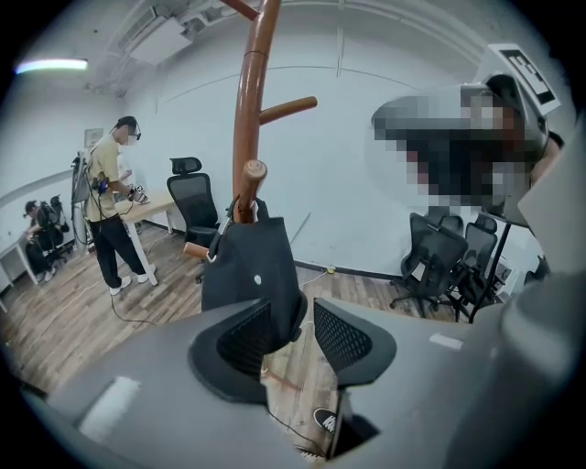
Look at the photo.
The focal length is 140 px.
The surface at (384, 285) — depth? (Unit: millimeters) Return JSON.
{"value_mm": 1464}
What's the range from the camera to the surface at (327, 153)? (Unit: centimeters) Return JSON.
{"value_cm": 116.9}
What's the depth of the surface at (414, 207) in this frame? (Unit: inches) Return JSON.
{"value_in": 46.4}
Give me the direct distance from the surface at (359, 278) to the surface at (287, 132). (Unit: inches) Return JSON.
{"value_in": 71.0}
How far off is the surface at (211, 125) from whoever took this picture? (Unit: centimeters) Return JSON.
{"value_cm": 121.4}
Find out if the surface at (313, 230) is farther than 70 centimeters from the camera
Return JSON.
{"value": true}
